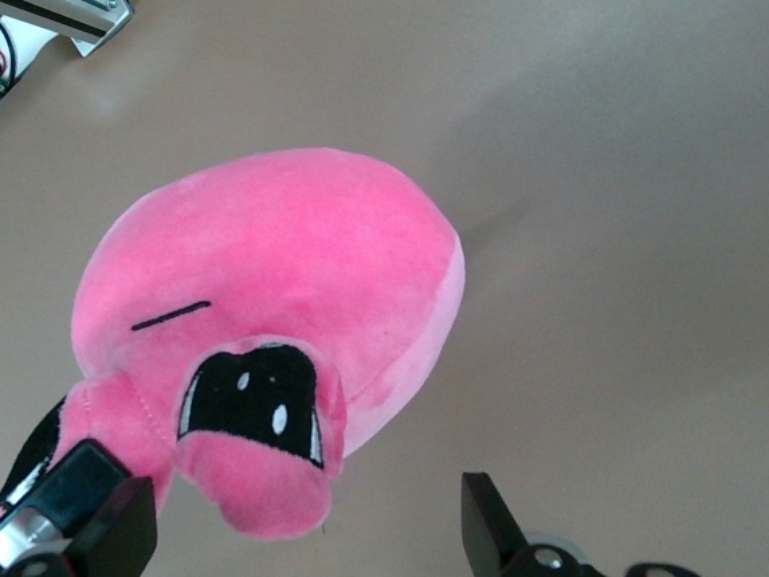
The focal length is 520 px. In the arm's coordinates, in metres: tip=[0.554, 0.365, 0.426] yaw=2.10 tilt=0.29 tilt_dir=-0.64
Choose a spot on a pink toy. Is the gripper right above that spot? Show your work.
Pink toy: at (266, 307)
Spot straight below the gripper: (360, 390)
Gap right in the picture ≈ -0.044 m
Gap up in the picture ≈ 0.036 m
Picture right, in the arm's axes = (cos(yaw), sin(yaw)) = (cos(2.10), sin(2.10)) = (-0.505, 0.863)
Picture up, in the arm's axes = (-sin(yaw), cos(yaw)) = (-0.863, -0.505)
Move = gap right · picture right + gap up · picture up = -0.044 · (-0.505, 0.863) + 0.036 · (-0.863, -0.505) = (-0.009, -0.056) m
Goal = tip + move = (0.554, 0.365) + (-0.009, -0.056) = (0.545, 0.309) m
Length of the move = √((-0.009)² + (-0.056)²) = 0.057 m
Lined up (within 0.02 m)? 0.057 ≥ 0.02, so no
